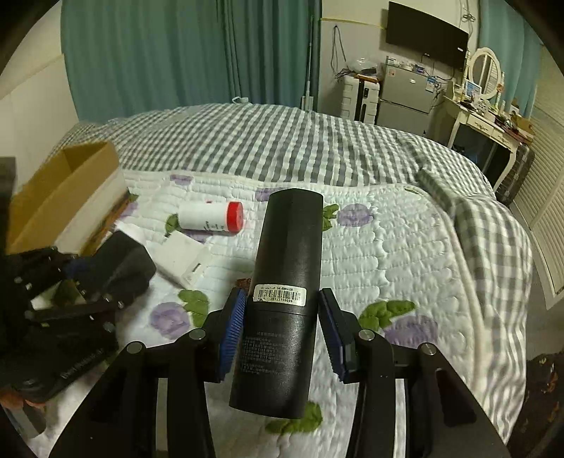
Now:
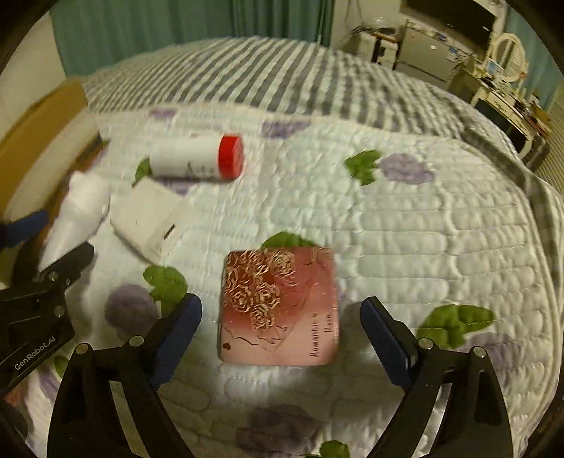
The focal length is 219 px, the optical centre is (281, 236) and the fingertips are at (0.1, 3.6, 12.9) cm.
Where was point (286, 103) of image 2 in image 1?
[272, 173]
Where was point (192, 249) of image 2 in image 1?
[211, 280]
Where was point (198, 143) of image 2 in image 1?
[212, 207]
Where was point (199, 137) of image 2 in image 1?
[212, 203]
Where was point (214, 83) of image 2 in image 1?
[219, 154]
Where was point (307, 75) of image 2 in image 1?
[287, 146]
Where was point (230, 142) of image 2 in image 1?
[234, 207]
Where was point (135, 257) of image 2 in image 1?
[171, 284]
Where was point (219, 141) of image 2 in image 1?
[227, 207]
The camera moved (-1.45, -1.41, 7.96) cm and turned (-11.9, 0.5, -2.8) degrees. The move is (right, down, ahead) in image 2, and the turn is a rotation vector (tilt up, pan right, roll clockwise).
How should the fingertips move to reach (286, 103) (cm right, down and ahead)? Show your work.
Match in image 1: (272, 173)
Lens distortion: too large to triangulate
Estimated depth ≈ 19.3 cm
Right of the camera ≈ 0.5 cm
Down from the camera ≈ -13.5 cm
Offset = (right, down, depth) - fingertips = (0.5, -13.5, 19.3) - (0.1, 3.6, 12.9) = (0.4, -17.1, 6.4) cm
Would the fingertips close on that exact spot? no
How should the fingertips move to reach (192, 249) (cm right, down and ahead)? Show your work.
Match in image 1: (211, 280)
Lens distortion: small
With the camera's turn undone = (211, 280) rotated by (11.9, -0.5, 2.8) degrees = (209, 231)
Shift in y = 231 - 249 = -18 px
Pixels from centre = 231 - 236 = -5 px
Depth = (focal length × move down - pixels from centre × move ahead) / shift = (219 × (-1.41) - (-5) × 7.96) / (-18) = (-308.79 - (-39.8)) / (-18) = -268.99 / (-18) = 14.9 cm
Right of the camera ≈ -6.5 cm
Down from the camera ≈ 1.0 cm
Offset = (right, down, depth) - fingertips = (-6.5, 1.0, 14.9) - (0.1, 3.6, 12.9) = (-6.6, -2.6, 2.0) cm
Would the fingertips close on that exact spot? no
